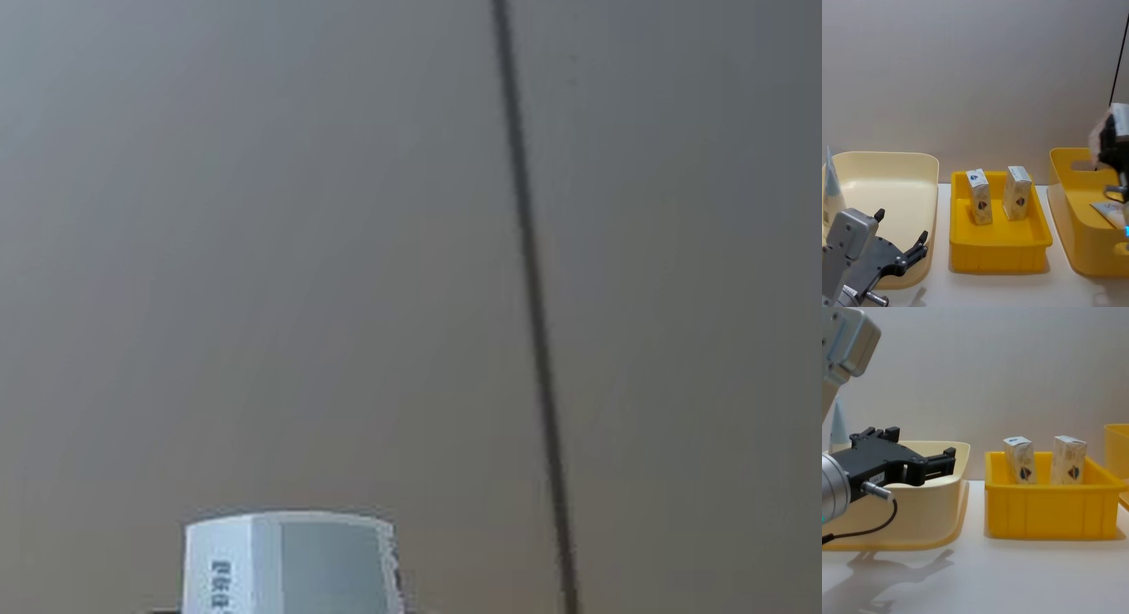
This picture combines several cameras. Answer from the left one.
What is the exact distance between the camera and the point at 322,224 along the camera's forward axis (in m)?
0.430

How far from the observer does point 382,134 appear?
17.11 inches

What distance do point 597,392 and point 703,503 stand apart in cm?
5.9

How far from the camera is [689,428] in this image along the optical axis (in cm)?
43.6

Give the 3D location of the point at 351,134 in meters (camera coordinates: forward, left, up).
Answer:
(0.433, 0.024, 0.066)

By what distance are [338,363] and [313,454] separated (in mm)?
37

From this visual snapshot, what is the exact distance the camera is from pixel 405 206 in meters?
0.433

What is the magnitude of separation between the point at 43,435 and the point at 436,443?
0.154m

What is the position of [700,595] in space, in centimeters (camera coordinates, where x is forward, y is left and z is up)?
(43.3, -11.0, -11.2)

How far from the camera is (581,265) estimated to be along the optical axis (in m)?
0.437

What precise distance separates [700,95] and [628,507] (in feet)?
0.516

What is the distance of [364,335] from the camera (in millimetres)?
429

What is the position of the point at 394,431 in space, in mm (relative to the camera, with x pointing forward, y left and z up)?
(427, 7, -49)

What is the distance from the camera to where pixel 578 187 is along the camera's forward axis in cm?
43.9

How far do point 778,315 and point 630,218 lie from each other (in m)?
0.066

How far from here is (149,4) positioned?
430 mm

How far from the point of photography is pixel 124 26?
428 millimetres

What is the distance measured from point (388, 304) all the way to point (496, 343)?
0.145 ft
